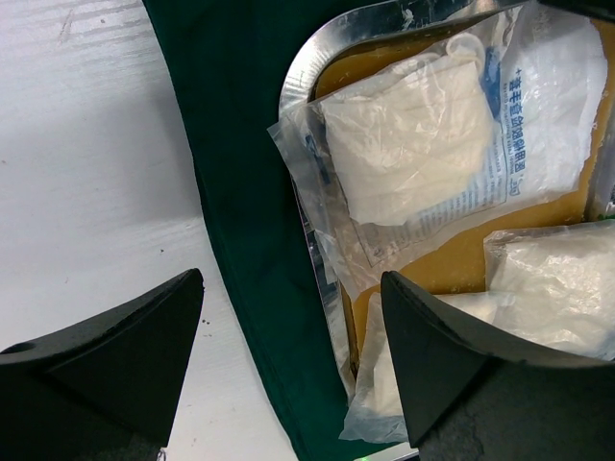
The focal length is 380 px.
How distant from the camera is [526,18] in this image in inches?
5.64

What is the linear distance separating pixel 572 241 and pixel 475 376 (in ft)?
0.633

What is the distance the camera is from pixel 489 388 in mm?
63

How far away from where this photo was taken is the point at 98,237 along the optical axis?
171mm

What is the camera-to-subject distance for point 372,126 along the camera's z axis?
0.485 ft

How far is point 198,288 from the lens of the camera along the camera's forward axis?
0.146m

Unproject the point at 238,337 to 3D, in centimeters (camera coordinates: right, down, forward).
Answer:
(-3.9, 6.1, 22.2)

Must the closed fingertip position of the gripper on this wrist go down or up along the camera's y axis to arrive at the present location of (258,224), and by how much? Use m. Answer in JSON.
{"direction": "up", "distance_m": 0.022}

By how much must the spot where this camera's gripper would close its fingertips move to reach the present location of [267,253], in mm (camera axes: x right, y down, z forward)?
(-14, -8, 38)

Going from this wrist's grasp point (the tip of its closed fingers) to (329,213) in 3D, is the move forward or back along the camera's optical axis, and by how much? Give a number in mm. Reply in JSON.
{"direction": "forward", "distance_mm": 25}

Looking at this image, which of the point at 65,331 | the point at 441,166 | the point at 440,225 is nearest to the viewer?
the point at 65,331

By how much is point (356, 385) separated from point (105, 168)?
0.189 metres

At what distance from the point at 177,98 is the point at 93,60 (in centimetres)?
3.2

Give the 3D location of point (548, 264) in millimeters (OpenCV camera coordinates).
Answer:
(141, 17, 218)

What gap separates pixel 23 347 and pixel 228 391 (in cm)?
18.5

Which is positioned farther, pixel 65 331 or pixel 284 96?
pixel 284 96

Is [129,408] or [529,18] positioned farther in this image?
[529,18]

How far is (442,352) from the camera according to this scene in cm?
8.5

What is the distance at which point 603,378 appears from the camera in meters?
0.042

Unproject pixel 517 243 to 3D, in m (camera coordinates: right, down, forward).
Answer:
(0.124, 0.005, 0.220)

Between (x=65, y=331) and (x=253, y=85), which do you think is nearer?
(x=65, y=331)

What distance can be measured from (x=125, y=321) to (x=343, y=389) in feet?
0.648

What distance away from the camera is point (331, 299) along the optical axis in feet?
0.654

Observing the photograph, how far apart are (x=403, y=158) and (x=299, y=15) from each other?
0.224 ft

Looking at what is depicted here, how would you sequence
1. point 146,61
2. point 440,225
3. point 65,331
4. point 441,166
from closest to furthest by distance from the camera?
point 65,331 < point 146,61 < point 441,166 < point 440,225

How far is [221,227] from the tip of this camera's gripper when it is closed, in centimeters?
4.7

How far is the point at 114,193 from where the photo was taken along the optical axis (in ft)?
0.535
